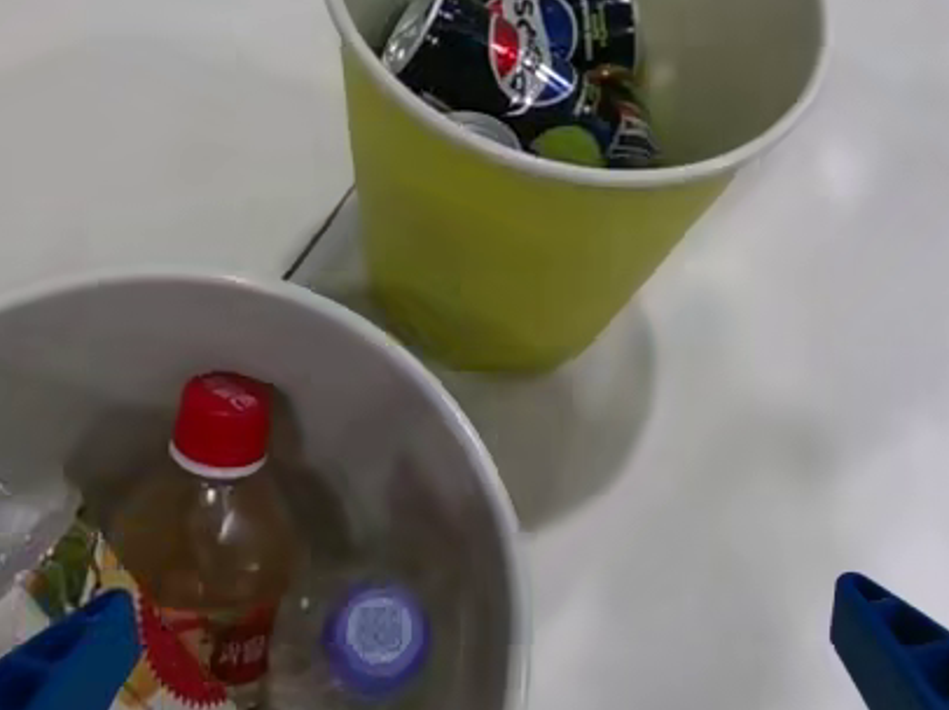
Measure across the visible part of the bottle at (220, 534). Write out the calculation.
Actual size ≈ 6.3 cm
Edge pixels: (123, 505), (295, 557)
Apparent size = √((295 − 123)² + (557 − 505)²) = 180 px
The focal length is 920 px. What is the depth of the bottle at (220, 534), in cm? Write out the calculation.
Depth = focal length × actual size ÷ apparent size = 920 × 6.3 ÷ 180 = 32.2 cm
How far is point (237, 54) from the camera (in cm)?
59.9
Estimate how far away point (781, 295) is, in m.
0.587
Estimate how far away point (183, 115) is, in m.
0.572
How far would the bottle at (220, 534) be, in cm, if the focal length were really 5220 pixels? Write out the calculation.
Depth = focal length × actual size ÷ apparent size = 5220 × 6.3 ÷ 180 = 182.7 cm
